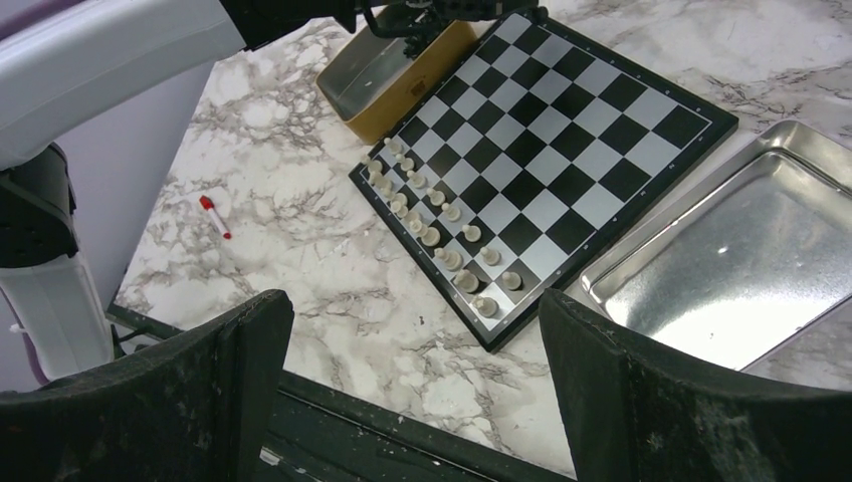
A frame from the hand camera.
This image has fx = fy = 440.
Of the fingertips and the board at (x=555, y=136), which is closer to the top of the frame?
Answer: The board at (x=555, y=136) is nearer the top of the frame than the fingertips.
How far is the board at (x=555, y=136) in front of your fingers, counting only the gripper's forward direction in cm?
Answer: 26.9 centimeters more.
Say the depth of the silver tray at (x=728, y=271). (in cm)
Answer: Approximately 32.9 centimeters.
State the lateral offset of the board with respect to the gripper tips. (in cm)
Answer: 12.8 centimeters to the right to line up with the board.
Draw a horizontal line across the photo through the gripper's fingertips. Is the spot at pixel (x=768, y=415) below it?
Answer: Yes.
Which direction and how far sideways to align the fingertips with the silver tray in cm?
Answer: 23.4 centimeters to the right, more or less.
